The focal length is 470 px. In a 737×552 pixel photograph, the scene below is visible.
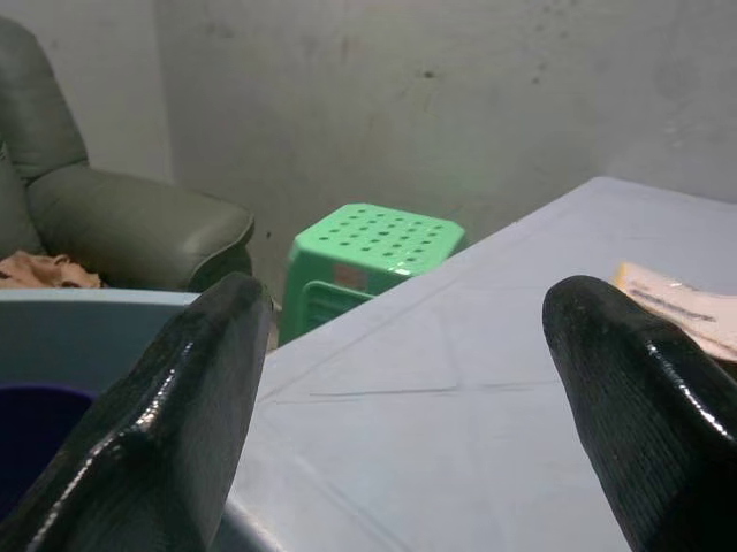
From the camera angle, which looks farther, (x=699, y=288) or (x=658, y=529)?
(x=699, y=288)

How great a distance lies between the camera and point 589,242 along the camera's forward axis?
481mm

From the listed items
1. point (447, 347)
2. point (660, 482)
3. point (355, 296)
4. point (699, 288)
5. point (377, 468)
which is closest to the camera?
point (660, 482)

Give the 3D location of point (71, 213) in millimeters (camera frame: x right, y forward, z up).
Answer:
(-603, 940, 116)

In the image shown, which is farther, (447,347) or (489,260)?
(489,260)

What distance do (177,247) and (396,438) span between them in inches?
27.62

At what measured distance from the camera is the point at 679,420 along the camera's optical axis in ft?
0.20

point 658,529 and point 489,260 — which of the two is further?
point 489,260

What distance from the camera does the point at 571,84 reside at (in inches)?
31.46

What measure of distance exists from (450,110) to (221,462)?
2.922 ft

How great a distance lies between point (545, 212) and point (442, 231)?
0.863 feet

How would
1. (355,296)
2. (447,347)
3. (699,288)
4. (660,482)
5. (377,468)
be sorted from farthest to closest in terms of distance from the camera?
(355,296)
(699,288)
(447,347)
(377,468)
(660,482)

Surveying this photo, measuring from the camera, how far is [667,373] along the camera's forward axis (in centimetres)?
6.4

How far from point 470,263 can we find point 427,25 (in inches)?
25.30

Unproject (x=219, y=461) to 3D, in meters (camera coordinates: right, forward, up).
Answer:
(-0.023, 0.072, -0.030)

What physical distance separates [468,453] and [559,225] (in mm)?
376

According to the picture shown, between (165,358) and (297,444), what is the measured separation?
15.8 cm

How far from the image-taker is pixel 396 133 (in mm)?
957

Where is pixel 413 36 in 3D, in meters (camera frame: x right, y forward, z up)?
(0.088, 0.876, 0.444)

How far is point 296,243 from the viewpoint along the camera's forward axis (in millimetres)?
780

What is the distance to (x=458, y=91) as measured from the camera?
0.86m

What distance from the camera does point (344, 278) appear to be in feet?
2.45

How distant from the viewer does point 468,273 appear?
38.1 centimetres
